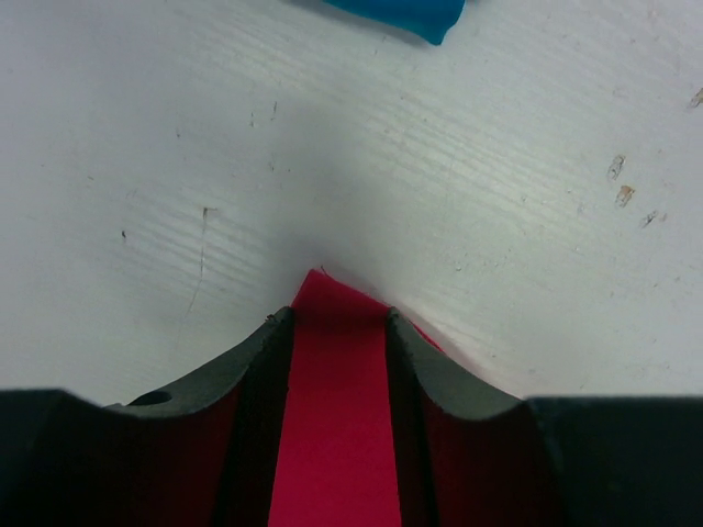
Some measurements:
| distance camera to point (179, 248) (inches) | 6 |
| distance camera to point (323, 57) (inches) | 5 |
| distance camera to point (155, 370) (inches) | 6 |
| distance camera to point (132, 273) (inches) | 6 |
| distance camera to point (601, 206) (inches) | 6 |
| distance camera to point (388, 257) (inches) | 6 |
